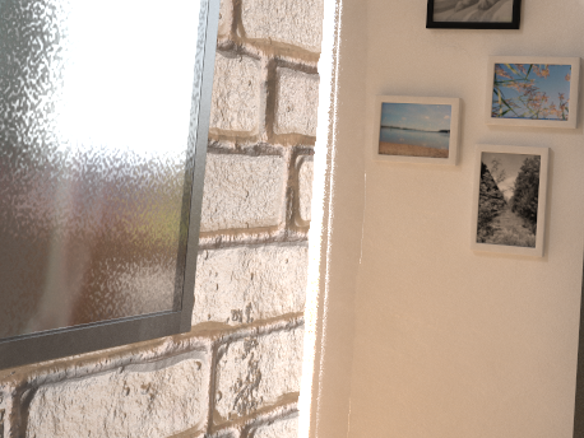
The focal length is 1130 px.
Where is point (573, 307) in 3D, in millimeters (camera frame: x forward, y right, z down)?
(2863, 720, 228)

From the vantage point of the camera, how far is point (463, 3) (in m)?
2.97

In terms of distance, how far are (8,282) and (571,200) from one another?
2.46m

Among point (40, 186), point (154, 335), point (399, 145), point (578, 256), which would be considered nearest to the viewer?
point (40, 186)

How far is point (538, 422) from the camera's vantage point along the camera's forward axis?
2.92 meters

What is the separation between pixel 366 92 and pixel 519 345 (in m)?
0.81

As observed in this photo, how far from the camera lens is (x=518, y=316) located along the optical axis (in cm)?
294

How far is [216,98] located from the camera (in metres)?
0.81

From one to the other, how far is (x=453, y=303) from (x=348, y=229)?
35 cm

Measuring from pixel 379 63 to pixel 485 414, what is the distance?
1.00 m

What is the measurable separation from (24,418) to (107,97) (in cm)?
20

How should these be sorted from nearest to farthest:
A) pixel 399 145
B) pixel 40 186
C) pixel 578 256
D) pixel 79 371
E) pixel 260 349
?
pixel 40 186
pixel 79 371
pixel 260 349
pixel 578 256
pixel 399 145

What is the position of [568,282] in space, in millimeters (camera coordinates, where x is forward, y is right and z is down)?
(2868, 708, 163)

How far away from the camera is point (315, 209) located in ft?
10.5

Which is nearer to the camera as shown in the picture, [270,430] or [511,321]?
[270,430]

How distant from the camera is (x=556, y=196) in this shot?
2875 millimetres

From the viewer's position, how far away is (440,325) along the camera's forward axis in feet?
9.99

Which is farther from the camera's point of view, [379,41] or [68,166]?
[379,41]

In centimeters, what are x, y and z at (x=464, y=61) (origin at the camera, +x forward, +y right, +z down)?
(299, 46, -42)

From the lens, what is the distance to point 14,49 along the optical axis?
21.0 inches

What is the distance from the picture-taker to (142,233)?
64 cm

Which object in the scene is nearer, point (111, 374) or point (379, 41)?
point (111, 374)

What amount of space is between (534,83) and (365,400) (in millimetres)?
995
